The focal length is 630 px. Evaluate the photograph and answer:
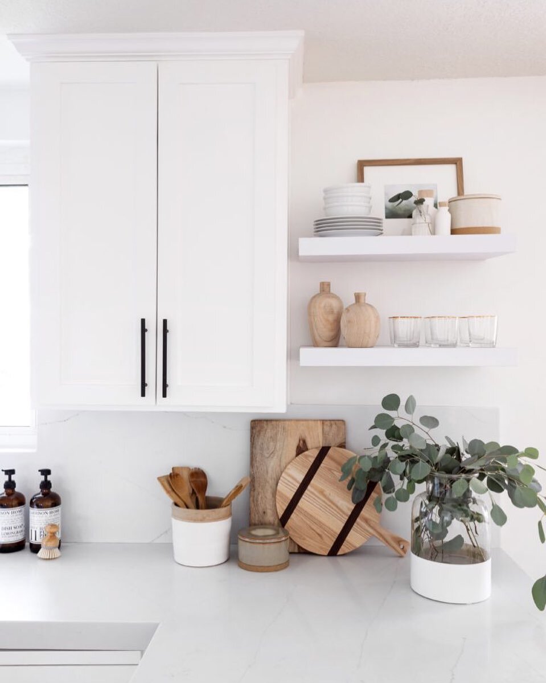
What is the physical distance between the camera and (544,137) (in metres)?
2.04

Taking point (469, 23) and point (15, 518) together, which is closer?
point (469, 23)

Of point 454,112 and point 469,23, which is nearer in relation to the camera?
point 469,23

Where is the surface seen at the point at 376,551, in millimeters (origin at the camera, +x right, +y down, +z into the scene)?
(332, 673, 2004)

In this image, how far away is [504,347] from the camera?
1992mm

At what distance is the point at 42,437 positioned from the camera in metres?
2.11

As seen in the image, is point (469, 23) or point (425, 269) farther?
point (425, 269)

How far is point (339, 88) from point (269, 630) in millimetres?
1642

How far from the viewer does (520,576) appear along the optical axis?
5.88 feet

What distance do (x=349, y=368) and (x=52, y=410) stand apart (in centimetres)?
100

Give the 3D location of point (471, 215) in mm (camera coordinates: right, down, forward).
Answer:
(586, -374, 1851)

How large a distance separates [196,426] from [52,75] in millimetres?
1145

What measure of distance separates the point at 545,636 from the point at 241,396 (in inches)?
36.9

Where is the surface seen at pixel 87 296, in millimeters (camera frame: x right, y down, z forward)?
(-526, -127, 1772)

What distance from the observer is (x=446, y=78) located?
6.70 ft

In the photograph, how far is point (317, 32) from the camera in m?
1.71

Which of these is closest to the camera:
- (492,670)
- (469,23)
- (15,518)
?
(492,670)

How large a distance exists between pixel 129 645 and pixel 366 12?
1.68 metres

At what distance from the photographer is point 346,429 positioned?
2066mm

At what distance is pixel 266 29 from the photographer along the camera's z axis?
1.71 metres

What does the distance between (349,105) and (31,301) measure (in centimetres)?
119

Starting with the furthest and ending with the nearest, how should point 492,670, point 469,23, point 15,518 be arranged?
point 15,518
point 469,23
point 492,670

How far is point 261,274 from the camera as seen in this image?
174cm
